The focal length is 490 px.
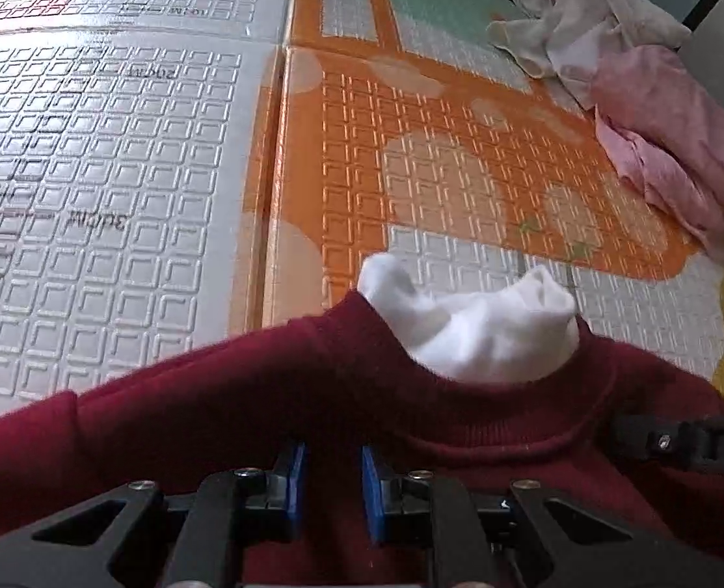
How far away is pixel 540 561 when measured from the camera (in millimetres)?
68

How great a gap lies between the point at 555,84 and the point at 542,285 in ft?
1.059

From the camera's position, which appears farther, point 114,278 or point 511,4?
point 511,4

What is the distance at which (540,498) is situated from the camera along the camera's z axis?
0.282 feet

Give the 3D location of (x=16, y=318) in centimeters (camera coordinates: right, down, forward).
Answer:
(-13.5, 0.7, 15.4)

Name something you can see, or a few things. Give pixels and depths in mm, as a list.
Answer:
- white inner collar (482, 335): 171 mm
- crumpled white cloth (580, 24): 421 mm
- patterned play mat (71, 166): 195 mm
- dark red sweater (201, 427): 134 mm

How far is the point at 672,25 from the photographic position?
417 mm

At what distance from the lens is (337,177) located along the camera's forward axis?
0.238 m

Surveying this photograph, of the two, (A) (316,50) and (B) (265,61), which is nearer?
(B) (265,61)

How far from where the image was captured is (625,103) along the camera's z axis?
351 mm

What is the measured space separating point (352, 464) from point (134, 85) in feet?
0.749

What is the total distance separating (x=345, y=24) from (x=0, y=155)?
0.266 meters

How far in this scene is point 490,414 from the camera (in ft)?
0.542

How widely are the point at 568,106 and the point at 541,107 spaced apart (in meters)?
0.056

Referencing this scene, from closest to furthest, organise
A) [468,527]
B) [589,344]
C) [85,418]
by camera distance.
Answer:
[468,527]
[85,418]
[589,344]

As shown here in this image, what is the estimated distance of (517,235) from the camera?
0.857 feet

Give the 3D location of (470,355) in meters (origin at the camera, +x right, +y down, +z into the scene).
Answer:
(0.038, 0.021, 0.167)

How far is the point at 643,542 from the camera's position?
6.3cm
